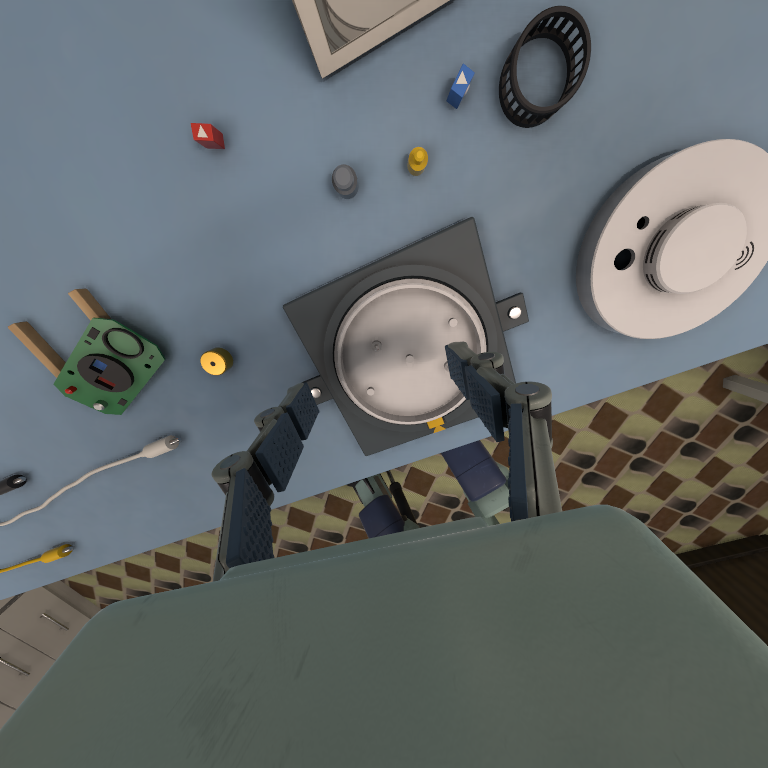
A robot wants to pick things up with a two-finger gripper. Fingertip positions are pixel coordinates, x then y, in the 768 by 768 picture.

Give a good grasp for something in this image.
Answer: [[73, 338], [153, 397]]

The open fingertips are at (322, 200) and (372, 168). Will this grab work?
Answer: Yes

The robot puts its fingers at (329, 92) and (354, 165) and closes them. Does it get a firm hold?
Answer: No

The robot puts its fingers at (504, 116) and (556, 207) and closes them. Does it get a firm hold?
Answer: No

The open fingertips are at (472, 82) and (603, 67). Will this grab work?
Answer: Yes

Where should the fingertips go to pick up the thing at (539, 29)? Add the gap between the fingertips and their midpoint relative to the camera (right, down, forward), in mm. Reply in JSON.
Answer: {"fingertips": [[501, 26], [568, 125]], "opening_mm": 64, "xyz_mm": [89, -178, 159]}

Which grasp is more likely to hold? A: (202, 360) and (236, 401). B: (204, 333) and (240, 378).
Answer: B

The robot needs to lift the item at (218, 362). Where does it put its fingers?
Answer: [[202, 336], [236, 380]]

